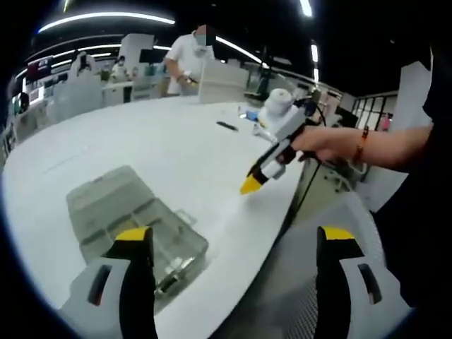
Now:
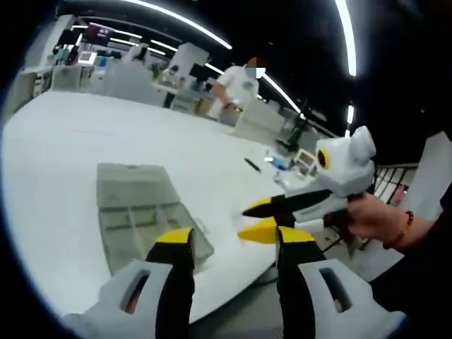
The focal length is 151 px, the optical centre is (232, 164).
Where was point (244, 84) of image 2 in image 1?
[195, 52]
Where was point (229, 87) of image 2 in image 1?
[181, 58]
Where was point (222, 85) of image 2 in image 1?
[172, 60]
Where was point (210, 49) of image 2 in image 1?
[154, 32]
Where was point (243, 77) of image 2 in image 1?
[193, 44]
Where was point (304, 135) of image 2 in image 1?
[272, 82]
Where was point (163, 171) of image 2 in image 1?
[129, 170]
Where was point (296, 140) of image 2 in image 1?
[265, 90]
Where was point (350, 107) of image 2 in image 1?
[313, 47]
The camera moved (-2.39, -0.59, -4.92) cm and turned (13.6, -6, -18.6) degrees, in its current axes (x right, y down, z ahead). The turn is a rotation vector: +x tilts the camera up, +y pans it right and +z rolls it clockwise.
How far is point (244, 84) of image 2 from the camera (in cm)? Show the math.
In image 1: (195, 52)
Lens distortion: too large to triangulate
Depth ≈ 151.0 cm
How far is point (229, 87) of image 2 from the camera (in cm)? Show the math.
In image 1: (181, 58)
Lens distortion: too large to triangulate
Depth ≈ 149.8 cm
